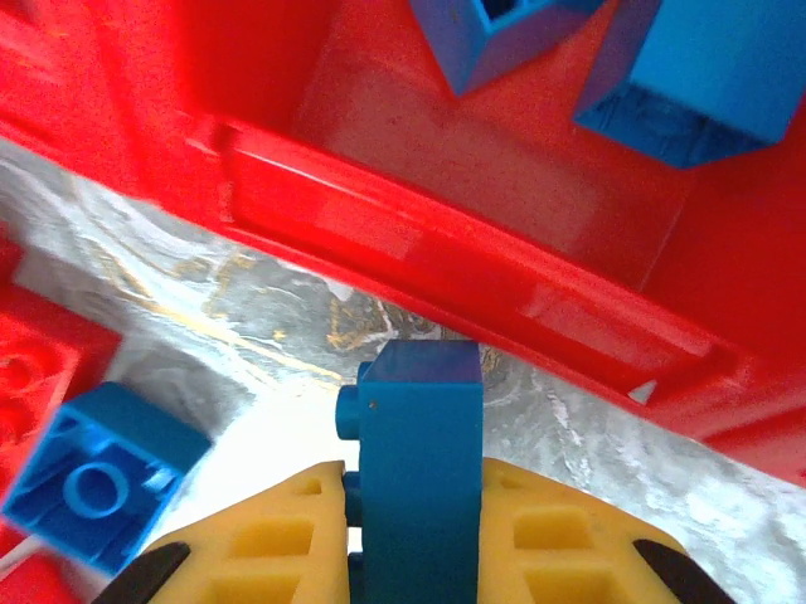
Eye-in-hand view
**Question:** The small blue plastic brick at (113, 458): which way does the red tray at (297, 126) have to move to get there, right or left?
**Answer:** left

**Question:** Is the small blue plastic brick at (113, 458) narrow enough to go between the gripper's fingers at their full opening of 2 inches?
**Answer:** yep

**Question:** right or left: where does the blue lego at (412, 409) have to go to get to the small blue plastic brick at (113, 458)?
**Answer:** left

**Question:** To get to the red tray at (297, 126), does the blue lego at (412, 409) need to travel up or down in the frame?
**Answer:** up

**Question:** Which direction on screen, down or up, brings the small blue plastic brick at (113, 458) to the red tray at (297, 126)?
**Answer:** up

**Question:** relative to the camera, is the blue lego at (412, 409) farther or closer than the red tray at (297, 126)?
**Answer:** closer

